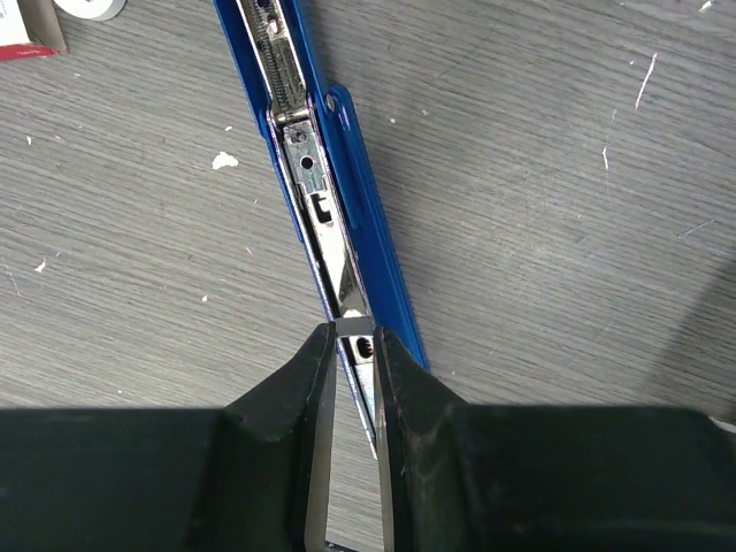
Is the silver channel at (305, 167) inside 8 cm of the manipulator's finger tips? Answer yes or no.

yes

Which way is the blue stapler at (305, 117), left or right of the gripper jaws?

left

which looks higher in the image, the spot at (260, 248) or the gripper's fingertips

the spot at (260, 248)

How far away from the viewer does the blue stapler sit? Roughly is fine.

14 cm

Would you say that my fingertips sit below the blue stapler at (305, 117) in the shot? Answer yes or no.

yes

